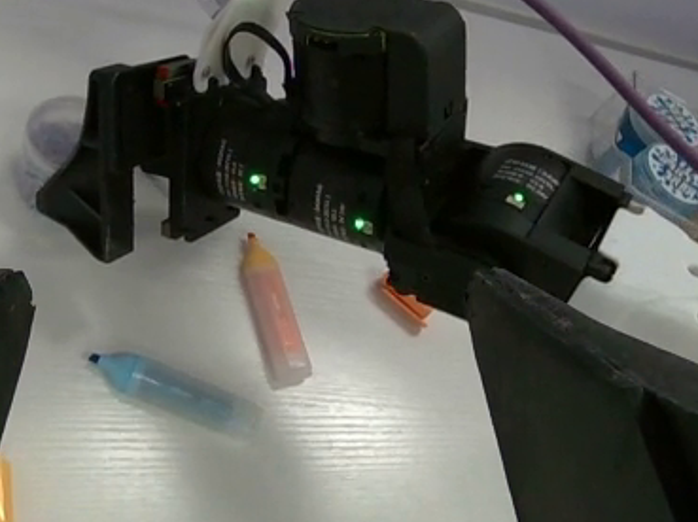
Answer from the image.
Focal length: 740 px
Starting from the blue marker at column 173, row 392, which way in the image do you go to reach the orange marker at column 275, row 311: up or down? Up
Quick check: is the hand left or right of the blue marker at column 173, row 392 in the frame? Right
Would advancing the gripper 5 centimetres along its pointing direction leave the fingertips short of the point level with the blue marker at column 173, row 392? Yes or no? Yes
